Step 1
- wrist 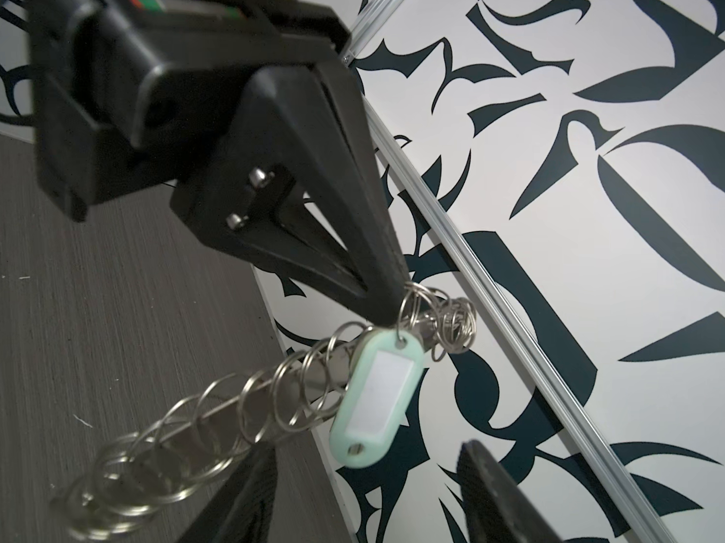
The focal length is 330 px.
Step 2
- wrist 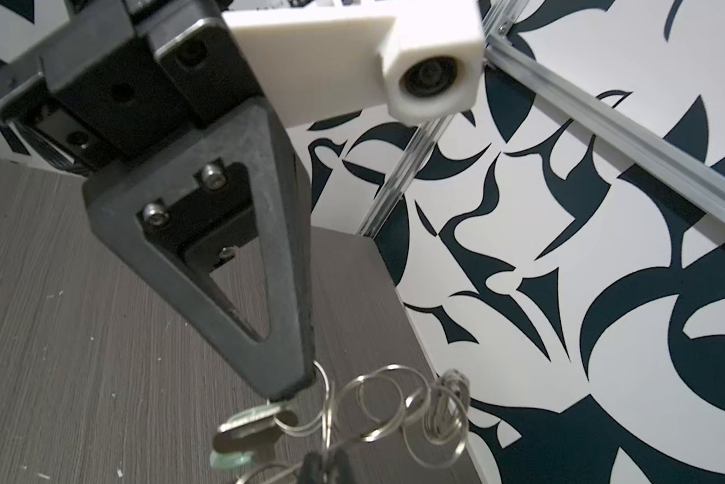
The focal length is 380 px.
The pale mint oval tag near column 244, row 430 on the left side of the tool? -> Yes.
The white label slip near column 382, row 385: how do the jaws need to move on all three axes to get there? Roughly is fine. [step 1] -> That's 1 cm right, 1 cm up and 2 cm forward.
